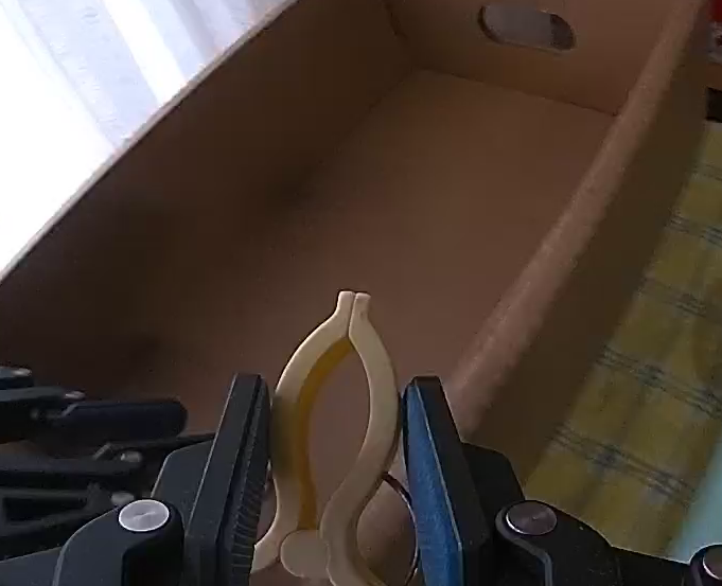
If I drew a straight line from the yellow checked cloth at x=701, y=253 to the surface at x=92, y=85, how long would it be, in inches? 15.8 in
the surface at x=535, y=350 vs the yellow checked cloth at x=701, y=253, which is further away The yellow checked cloth at x=701, y=253
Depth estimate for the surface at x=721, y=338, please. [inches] 11.5 in
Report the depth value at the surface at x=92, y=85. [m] 0.409 m
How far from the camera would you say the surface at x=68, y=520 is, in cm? 15.9 cm
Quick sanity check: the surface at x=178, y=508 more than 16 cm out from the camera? No
